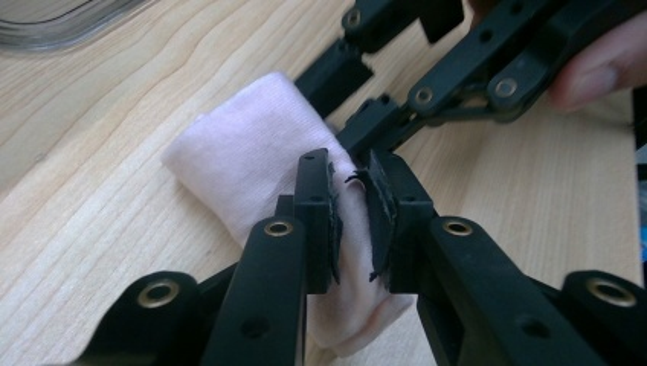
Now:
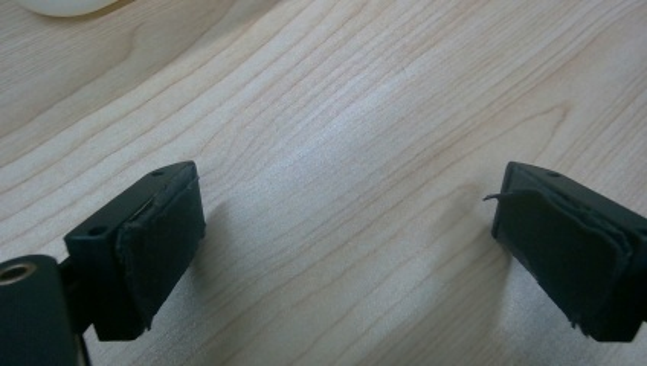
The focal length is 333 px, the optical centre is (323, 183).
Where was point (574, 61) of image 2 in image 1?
out of view
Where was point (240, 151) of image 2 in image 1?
out of view
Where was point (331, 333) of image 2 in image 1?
out of view
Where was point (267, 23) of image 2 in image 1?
out of view
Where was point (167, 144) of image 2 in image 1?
out of view
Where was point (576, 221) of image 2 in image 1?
on the gripper
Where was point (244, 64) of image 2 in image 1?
out of view
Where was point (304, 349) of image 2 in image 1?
out of view
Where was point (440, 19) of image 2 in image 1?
out of view
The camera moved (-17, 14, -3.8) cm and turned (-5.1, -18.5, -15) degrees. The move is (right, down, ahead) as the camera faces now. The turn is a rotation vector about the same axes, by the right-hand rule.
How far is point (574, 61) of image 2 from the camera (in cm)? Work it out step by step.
In image 1: out of view, so can't triangulate
Estimated depth ≈ 12.5 cm
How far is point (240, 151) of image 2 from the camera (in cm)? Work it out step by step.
In image 1: out of view, so can't triangulate
Estimated depth ≈ 11.0 cm
